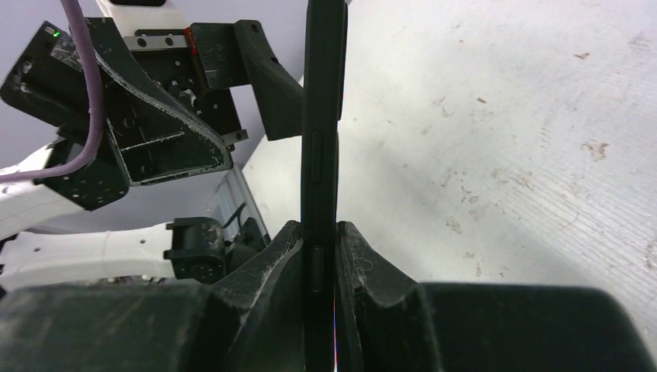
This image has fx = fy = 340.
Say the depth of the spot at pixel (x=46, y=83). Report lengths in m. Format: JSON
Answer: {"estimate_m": 0.245}
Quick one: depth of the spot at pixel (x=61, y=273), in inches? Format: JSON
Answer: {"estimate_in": 16.4}
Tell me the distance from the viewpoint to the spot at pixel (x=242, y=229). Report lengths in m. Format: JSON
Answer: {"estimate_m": 0.629}
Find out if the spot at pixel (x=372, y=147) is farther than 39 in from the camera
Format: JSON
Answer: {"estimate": false}
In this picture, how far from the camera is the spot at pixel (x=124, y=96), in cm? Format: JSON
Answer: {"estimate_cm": 20.2}
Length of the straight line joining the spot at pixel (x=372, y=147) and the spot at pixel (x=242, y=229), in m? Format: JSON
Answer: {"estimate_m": 0.305}
